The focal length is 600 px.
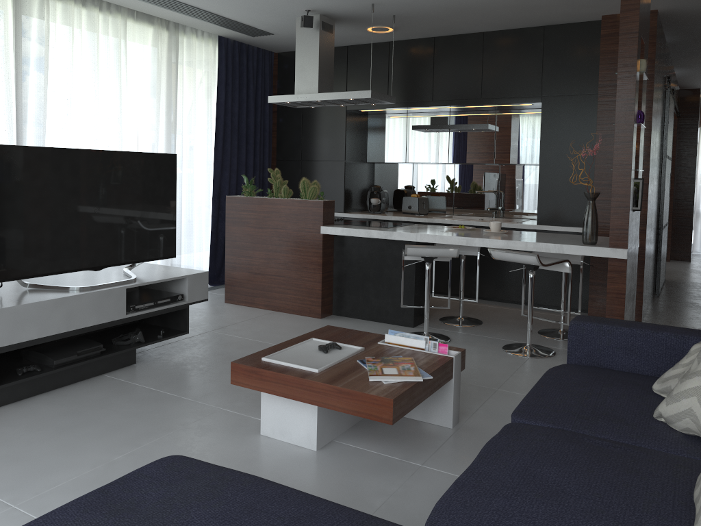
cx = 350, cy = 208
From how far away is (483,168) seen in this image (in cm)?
644

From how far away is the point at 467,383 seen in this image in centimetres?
347

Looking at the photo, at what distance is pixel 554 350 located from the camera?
165 inches

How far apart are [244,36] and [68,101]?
2002 millimetres

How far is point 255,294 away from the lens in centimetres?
526

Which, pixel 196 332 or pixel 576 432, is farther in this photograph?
pixel 196 332

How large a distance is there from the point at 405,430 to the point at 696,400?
126cm

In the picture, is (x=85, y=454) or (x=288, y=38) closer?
(x=85, y=454)

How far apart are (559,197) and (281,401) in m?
3.63

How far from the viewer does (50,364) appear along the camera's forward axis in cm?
316

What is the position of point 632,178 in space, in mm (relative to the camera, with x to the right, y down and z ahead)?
(1755, -191, 3767)

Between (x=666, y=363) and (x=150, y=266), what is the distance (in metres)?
3.21

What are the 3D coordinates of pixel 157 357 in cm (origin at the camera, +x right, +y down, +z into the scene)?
(-122, 94, 382)

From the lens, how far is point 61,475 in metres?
2.32

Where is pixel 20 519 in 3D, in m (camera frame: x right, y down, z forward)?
(-1.11, 1.04, 2.03)

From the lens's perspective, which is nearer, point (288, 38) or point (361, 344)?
point (361, 344)

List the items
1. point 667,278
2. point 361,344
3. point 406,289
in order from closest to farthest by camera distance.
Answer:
point 361,344
point 406,289
point 667,278

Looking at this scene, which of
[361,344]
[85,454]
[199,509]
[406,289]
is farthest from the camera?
[406,289]

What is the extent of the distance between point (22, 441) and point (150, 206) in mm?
1650

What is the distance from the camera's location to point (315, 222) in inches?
194

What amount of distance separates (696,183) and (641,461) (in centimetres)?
963

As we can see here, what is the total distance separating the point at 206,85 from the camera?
612cm

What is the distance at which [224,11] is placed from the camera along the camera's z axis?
5.21 m
